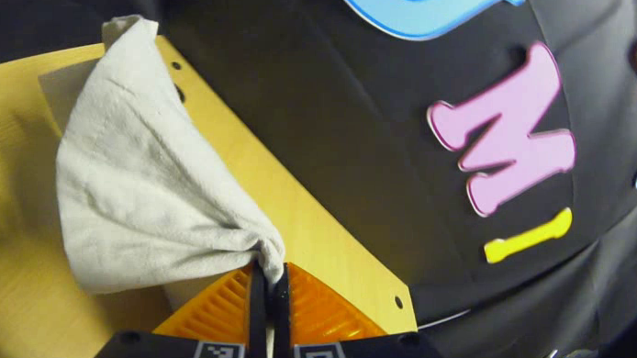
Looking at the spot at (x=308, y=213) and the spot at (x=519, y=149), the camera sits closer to the spot at (x=519, y=149).
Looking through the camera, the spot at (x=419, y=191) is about 59.9 centimetres away.
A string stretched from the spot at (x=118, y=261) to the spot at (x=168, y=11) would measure 59.5 centimetres.
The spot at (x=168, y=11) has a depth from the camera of 44.9 centimetres.
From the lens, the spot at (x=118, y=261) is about 10.0 centimetres away.
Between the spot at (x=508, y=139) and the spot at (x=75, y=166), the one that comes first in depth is the spot at (x=75, y=166).
